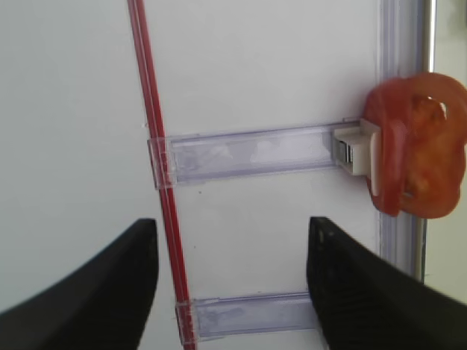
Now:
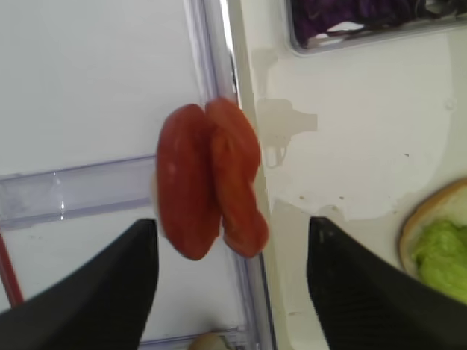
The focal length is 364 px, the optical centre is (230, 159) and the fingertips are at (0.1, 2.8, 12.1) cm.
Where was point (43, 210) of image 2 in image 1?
[216, 169]
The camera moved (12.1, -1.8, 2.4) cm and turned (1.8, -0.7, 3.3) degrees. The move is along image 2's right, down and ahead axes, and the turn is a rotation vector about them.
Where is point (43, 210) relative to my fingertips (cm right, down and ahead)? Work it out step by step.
Same point in image 1: (216, 169)
Lens distortion: small
Without the rotation = (216, 169) rotated by (-1.8, 0.7, -3.3) degrees = (221, 181)
Parallax in x = 221 - 43 = 178 px
Pixels from centre = 221 - 230 = -9 px
Depth = (focal length · move right - pixels from centre · move ahead) / parallax = (364 · 12.1 - (-9) · 2.4) / 178 = (4404.4 - (-21.6)) / 178 = 4426 / 178 = 24.9 cm
Right of the camera ≈ -12.7 cm
Down from the camera ≈ 3.4 cm
From the fingertips = (right, down, depth) - fingertips = (-12.7, 3.4, 24.9) - (0.1, 2.8, 12.1) = (-12.8, 0.6, 12.8) cm
Between the fingers? no
